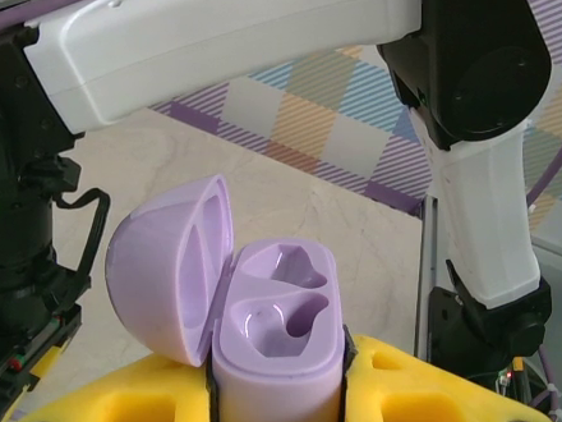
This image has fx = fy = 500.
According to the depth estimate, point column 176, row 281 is 68 millimetres from the camera.
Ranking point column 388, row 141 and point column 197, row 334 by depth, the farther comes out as point column 388, row 141.
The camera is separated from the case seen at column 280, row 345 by 81 millimetres.
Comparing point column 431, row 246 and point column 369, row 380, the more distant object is point column 431, row 246.
